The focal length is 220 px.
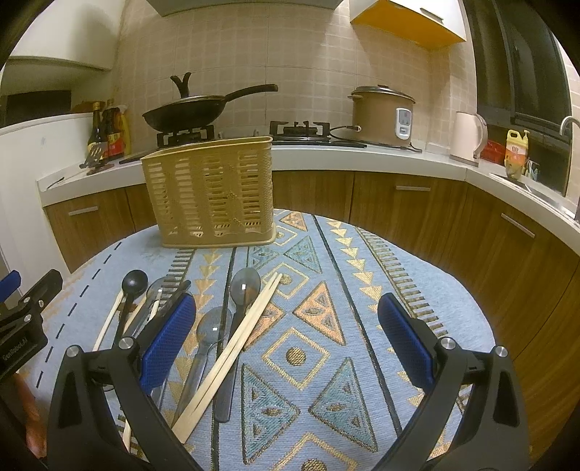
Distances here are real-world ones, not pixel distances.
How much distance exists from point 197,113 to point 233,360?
2.286ft

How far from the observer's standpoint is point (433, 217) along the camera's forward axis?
650 millimetres

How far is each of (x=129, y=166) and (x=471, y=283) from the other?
3.614 feet

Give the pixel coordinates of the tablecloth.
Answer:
(362, 275)

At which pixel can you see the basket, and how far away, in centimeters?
(210, 191), 27.6 centimeters

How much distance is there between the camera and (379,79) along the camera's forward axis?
89.8 cm

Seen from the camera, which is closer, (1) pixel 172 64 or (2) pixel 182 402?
(2) pixel 182 402

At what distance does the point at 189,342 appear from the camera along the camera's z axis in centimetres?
17.6

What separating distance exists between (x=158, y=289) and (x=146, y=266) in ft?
0.211

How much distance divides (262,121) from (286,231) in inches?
31.72

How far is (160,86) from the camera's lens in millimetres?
760

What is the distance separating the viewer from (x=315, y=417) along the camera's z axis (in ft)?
0.393

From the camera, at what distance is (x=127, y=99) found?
0.739m

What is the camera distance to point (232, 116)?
2.995 ft

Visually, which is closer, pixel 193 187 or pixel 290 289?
pixel 290 289

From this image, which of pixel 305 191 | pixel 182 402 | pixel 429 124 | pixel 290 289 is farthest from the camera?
pixel 429 124

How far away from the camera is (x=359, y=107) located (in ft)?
2.459

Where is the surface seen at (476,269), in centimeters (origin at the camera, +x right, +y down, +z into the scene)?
(65.2, 11.6, 56.7)

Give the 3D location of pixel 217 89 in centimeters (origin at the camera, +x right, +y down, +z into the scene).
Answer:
(-32.9, -67.9, 83.4)
